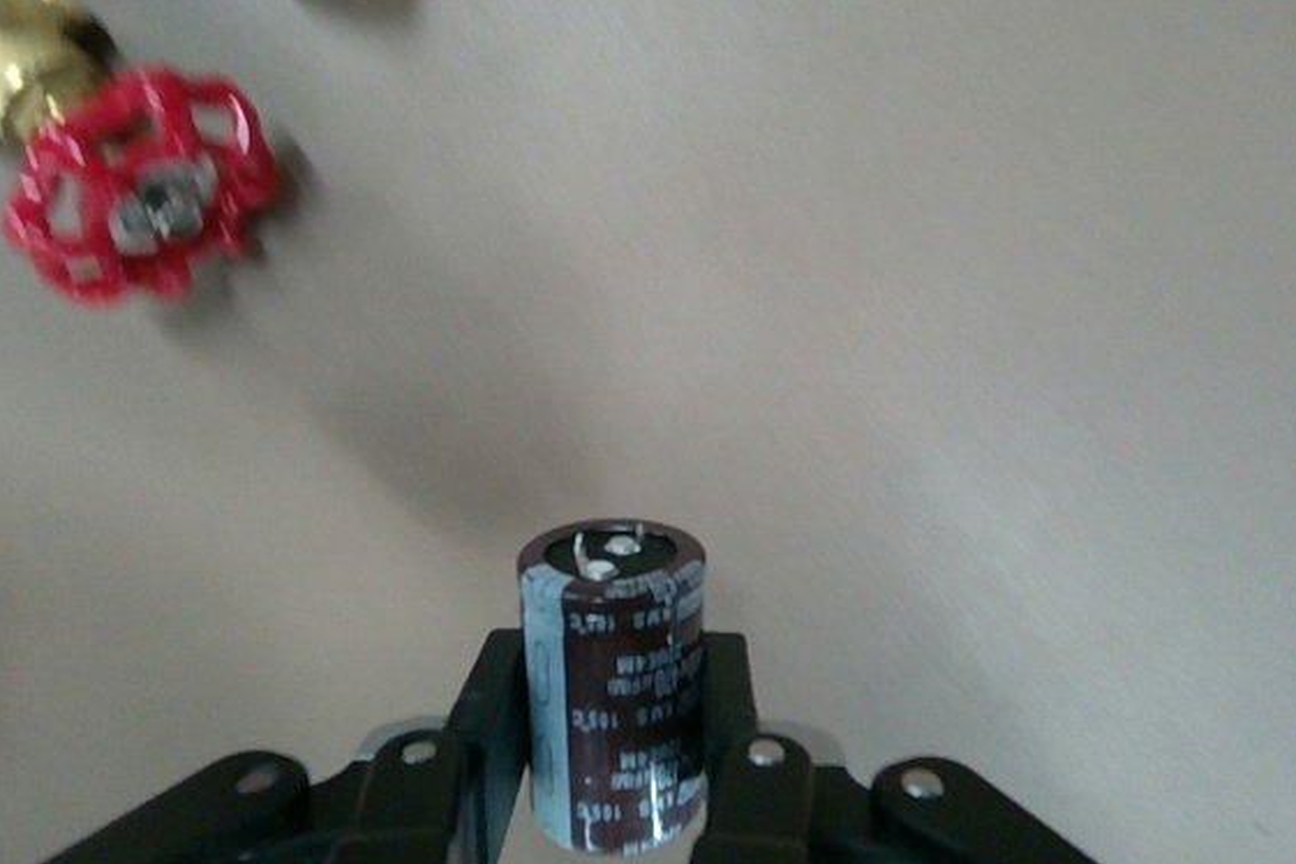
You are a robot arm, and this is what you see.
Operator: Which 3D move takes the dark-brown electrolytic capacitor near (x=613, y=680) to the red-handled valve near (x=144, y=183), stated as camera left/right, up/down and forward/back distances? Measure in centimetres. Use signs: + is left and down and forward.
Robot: (+8.8, -8.0, +2.9)
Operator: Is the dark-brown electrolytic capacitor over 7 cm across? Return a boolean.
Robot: false
